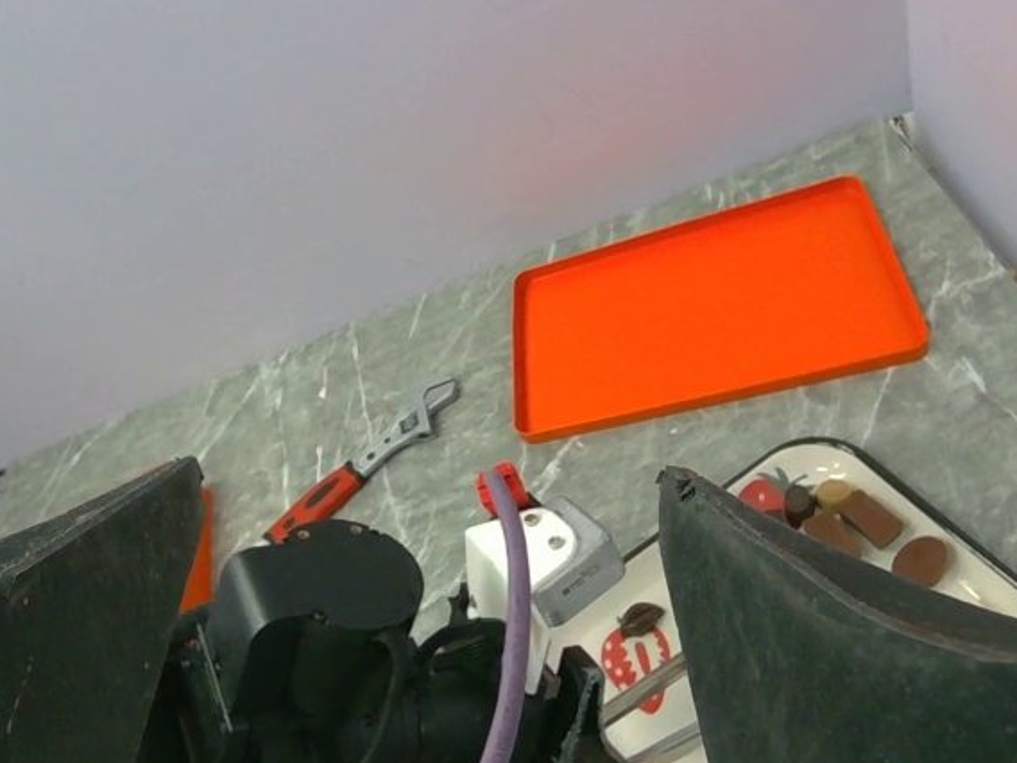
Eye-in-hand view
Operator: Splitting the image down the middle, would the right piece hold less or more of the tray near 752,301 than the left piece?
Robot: more
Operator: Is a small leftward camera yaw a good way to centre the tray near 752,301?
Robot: no
